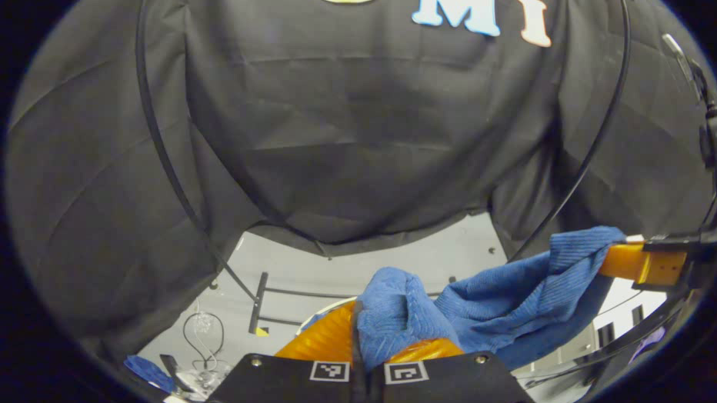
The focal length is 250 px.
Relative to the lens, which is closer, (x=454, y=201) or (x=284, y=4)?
(x=284, y=4)

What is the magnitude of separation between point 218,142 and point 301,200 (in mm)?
464

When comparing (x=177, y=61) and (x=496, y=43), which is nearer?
(x=177, y=61)

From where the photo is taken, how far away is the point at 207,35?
1.902 feet

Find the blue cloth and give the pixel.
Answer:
[492,302]

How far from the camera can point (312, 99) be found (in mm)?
805

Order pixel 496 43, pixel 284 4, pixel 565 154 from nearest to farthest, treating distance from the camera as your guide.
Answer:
pixel 284 4, pixel 496 43, pixel 565 154

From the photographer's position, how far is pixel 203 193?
0.890 metres

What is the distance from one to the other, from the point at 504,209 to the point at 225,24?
1724 millimetres

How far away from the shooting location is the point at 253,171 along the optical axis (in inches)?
38.44

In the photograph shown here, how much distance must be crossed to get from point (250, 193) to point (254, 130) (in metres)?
0.363

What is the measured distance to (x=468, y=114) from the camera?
853mm

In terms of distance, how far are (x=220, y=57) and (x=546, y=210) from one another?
1.720 metres

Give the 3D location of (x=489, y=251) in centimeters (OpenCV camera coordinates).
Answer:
(71.3, 32.9, 118.8)

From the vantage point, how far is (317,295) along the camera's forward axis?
93.4 cm

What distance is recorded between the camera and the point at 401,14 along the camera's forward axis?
0.619 metres

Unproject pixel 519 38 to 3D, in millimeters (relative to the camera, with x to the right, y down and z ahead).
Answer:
(664, -734, 616)

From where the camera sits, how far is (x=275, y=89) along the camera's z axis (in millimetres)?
767
